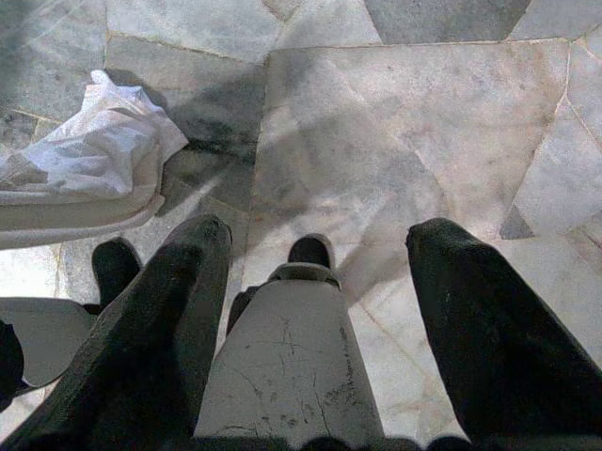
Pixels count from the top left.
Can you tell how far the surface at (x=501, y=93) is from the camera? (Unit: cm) 62.4 cm
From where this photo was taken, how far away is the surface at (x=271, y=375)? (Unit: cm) 14.0 cm
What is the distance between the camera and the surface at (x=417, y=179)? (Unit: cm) 63.3 cm
